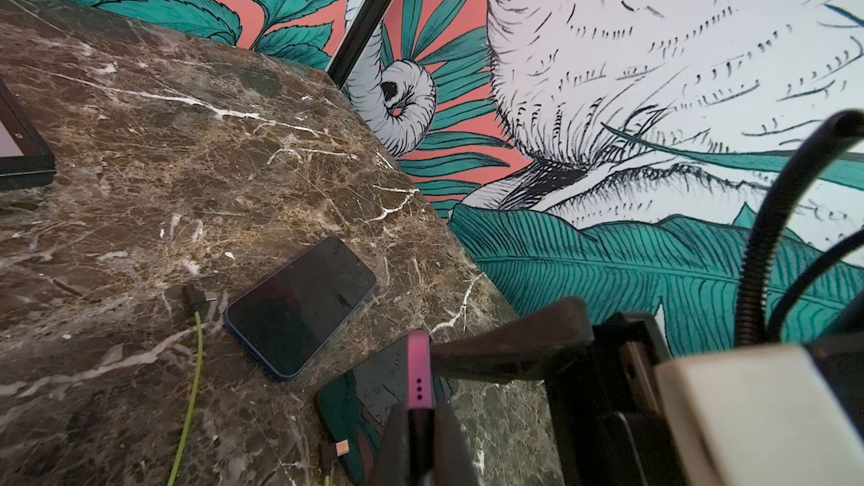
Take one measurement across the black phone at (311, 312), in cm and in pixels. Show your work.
Actual span ≈ 7.0 cm
Opposite edges: (275, 273), (332, 334)
Span in pixels = sqrt((332 - 275)^2 + (334 - 273)^2) = 83 px
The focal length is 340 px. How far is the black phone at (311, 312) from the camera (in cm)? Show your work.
Depth = focal length * actual span / span in pixels = 340 * 7.0 / 83 = 28.7 cm
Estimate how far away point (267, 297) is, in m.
0.279
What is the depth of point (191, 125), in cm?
35.1
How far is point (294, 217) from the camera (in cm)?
36.6
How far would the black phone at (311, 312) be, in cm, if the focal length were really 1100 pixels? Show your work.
Depth = focal length * actual span / span in pixels = 1100 * 7.0 / 83 = 92.8 cm
